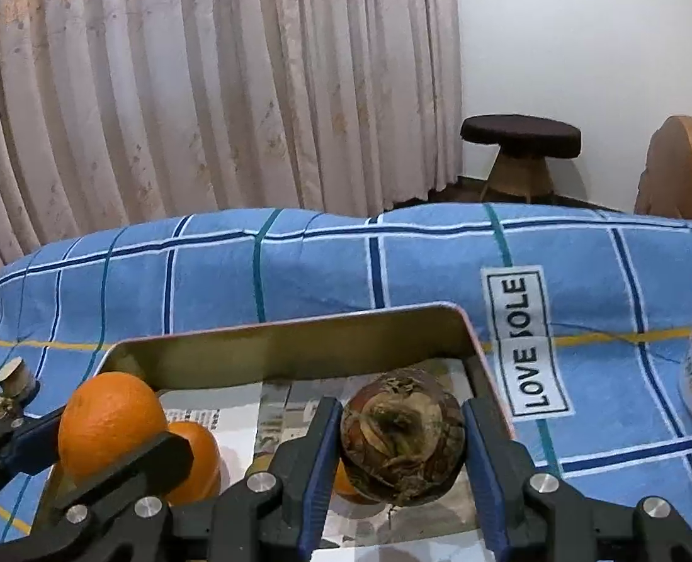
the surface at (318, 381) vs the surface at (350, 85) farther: The surface at (350, 85)
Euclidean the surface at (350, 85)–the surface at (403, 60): 1.4 ft
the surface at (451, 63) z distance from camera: 6.4 ft
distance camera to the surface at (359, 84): 5.1 ft
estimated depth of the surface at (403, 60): 5.5 ft
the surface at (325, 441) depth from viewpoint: 0.3 ft
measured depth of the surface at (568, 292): 0.6 ft
